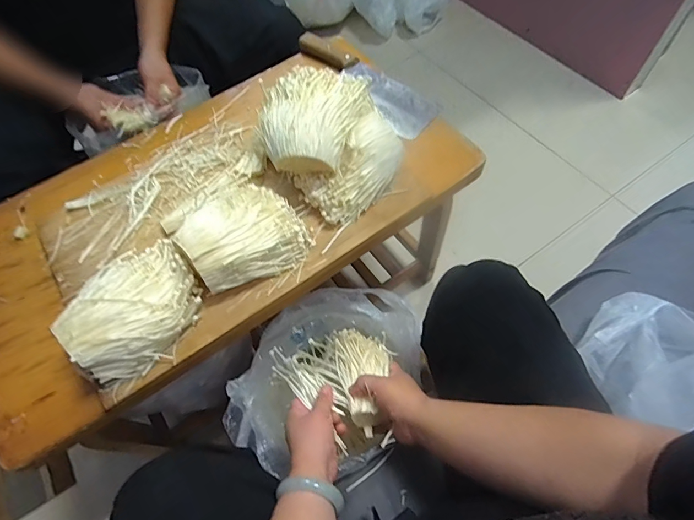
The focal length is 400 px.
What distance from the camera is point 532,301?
0.460 m

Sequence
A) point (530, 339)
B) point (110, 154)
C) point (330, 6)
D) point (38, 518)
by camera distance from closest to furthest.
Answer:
point (530, 339) → point (110, 154) → point (38, 518) → point (330, 6)

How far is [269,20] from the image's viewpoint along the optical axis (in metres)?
0.823

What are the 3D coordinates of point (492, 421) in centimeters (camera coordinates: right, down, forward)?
(13.3, 14.8, 36.9)

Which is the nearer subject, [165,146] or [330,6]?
[165,146]

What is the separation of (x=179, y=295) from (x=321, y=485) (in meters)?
0.257

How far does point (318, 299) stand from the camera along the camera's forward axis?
720 millimetres

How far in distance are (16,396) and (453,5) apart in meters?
1.796

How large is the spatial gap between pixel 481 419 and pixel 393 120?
47.7 centimetres

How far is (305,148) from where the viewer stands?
480mm

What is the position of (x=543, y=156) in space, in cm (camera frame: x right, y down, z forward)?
(59.8, -31.6, 123.0)

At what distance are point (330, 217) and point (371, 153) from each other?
9.8 cm

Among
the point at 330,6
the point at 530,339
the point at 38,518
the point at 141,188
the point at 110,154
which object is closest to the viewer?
the point at 530,339

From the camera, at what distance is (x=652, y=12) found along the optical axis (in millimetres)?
1167

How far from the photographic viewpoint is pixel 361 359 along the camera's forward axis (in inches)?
21.15

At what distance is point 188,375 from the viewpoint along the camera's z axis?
0.696 m

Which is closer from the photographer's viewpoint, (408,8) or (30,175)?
(30,175)

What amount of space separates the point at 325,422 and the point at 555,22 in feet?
5.298

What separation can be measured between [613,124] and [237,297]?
1.374 meters

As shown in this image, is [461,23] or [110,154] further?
[461,23]

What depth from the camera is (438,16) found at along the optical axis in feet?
5.059

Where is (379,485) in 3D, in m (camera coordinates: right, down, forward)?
(0.041, 0.289, 0.518)

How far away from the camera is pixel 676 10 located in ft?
3.626
